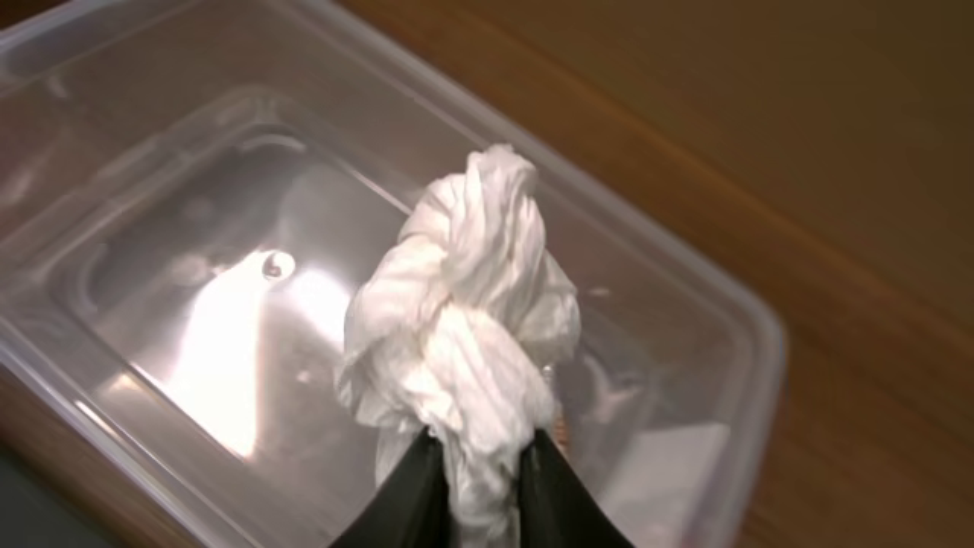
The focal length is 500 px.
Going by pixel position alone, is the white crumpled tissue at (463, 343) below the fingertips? Nope
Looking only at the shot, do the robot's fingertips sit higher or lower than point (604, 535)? Higher
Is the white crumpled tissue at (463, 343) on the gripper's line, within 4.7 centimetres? Yep
